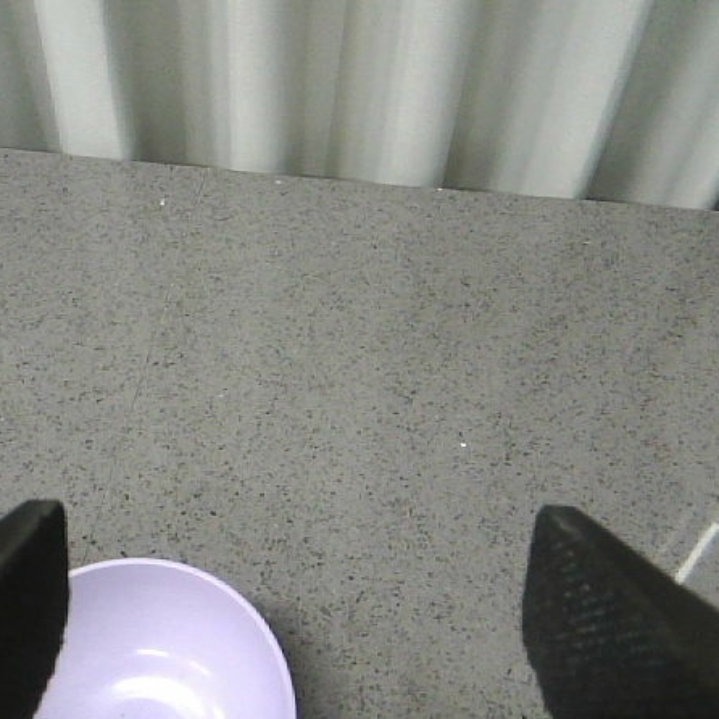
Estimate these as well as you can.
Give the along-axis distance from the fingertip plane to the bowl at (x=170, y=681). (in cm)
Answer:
17.7 centimetres.
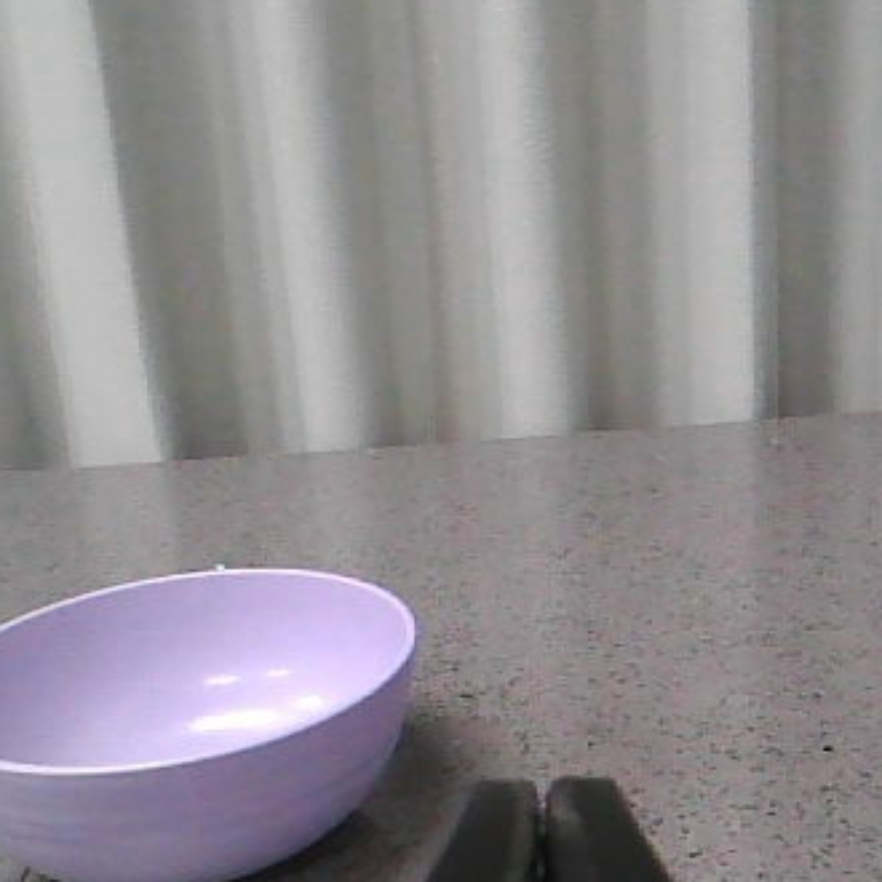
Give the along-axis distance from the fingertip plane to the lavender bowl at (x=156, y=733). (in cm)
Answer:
27.1 centimetres.
